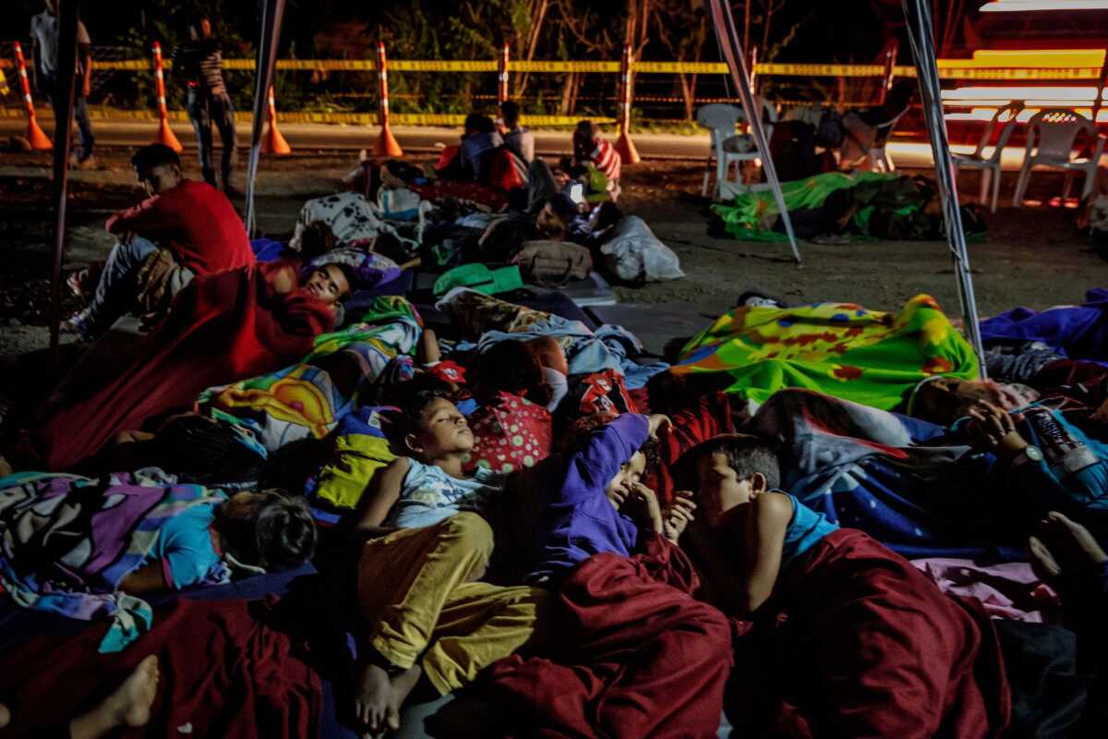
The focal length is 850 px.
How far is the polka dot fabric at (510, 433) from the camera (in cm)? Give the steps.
Endpoints: (469, 424), (551, 424)
Physical size ~ 28.3 cm
Size in pixels = 551 - 469 = 82 px
Distance = focal length * physical size / size in pixels = 850 * 28.3 / 82 = 293.4 cm
